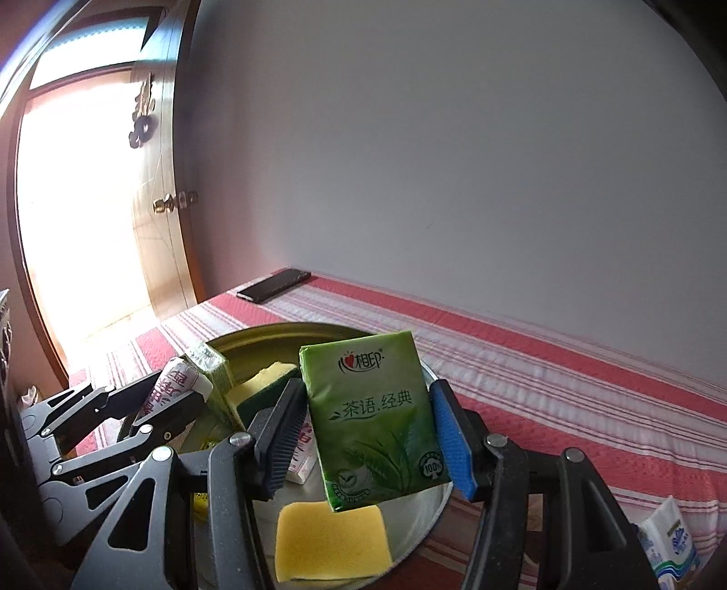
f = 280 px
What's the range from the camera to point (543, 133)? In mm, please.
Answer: 272 mm or so.
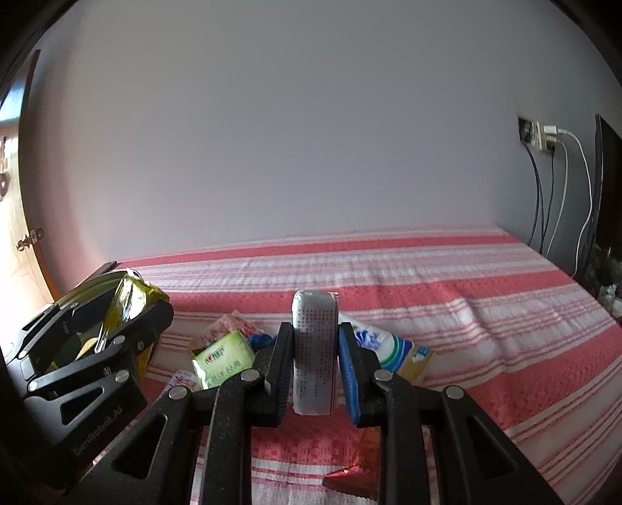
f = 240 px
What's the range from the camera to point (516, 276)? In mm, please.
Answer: 274 mm or so.
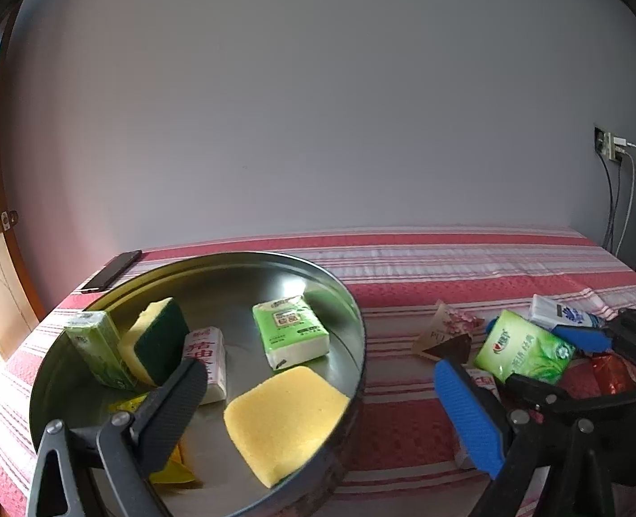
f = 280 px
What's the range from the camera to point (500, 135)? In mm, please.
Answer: 426 mm or so.
